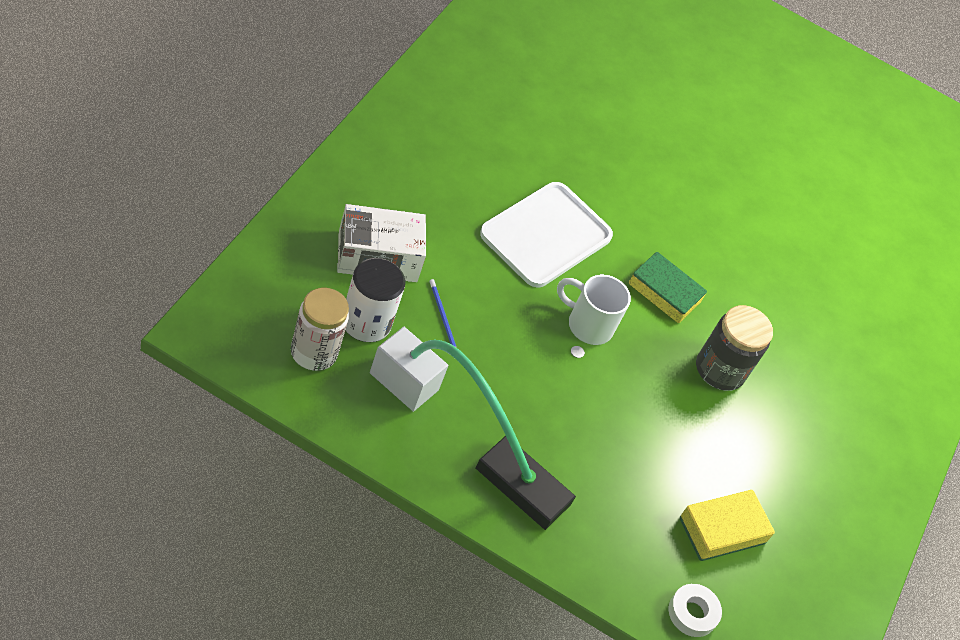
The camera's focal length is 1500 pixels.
camera depth of the jar located at (734, 348) (m)	2.17
the spot at pixel (489, 460) depth (from camera) (m)	2.05
the sponge located at (667, 287) camera distance (m)	2.30
